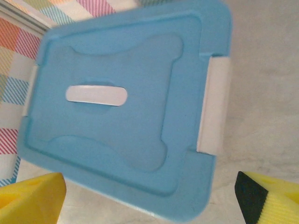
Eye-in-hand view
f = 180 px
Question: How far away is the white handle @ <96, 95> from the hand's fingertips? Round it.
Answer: ~7 in.

